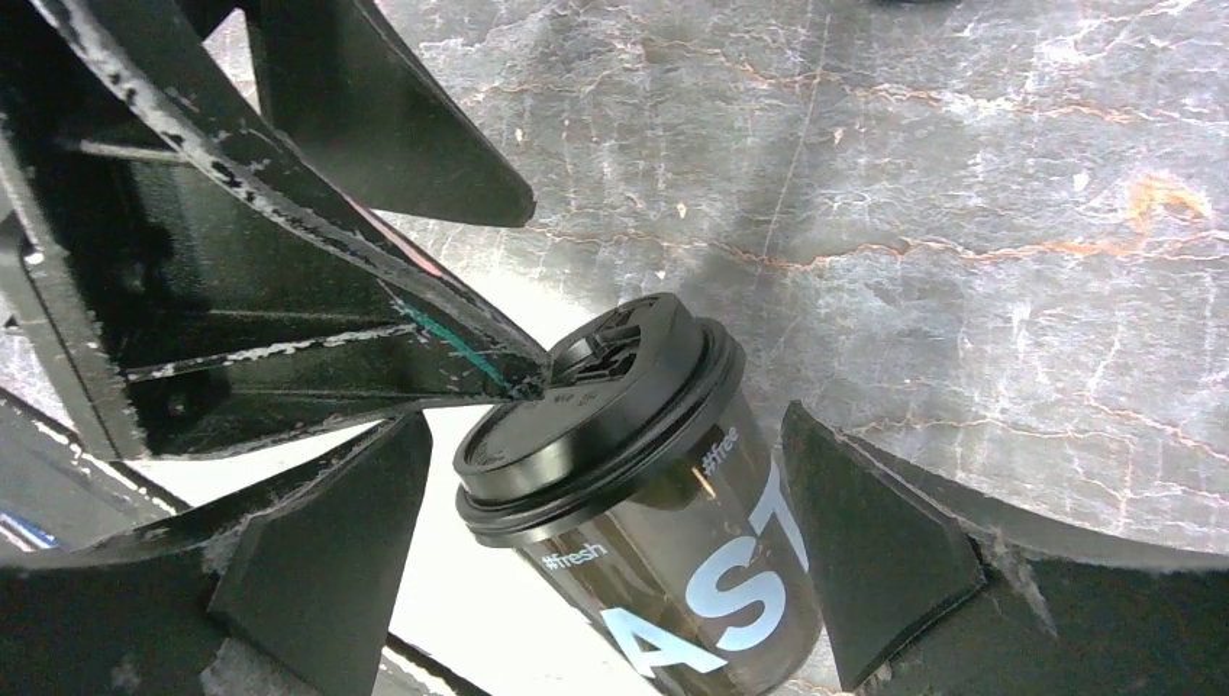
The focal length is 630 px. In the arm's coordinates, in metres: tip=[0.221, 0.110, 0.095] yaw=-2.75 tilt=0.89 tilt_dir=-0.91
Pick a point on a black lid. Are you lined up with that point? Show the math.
Black lid: pixel (647, 361)
Going straight down, the gripper lands at: (604, 420)
Gap right in the image ≈ 0.009 m
Gap up in the image ≈ 0.015 m
Image right, in the arm's axes = (cos(yaw), sin(yaw)) = (cos(-2.75), sin(-2.75)) = (-0.924, -0.382)
Image up, in the arm's axes = (-sin(yaw), cos(yaw)) = (0.382, -0.924)
Move = gap right · image right + gap up · image up = 0.009 · (-0.924, -0.382) + 0.015 · (0.382, -0.924) = (-0.003, -0.017) m
New position = tip + move = (0.221, 0.110) + (-0.003, -0.017) = (0.218, 0.093) m
Distance to move = √((-0.003)² + (-0.017)²) = 0.017 m
Lined up (within 0.02 m)? 0.017 < 0.02, so yes
